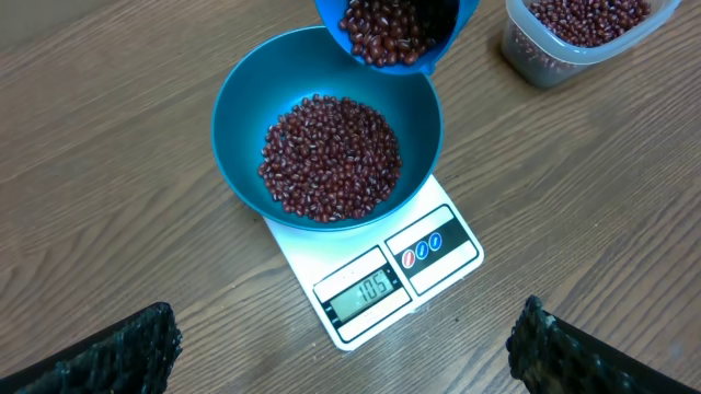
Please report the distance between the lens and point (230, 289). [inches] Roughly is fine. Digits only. 13
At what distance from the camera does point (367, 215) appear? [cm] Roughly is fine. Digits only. 29
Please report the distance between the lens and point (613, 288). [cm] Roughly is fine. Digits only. 32
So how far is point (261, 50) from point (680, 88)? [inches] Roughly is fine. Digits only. 18
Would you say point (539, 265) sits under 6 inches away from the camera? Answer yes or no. no
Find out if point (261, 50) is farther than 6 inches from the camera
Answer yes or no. yes
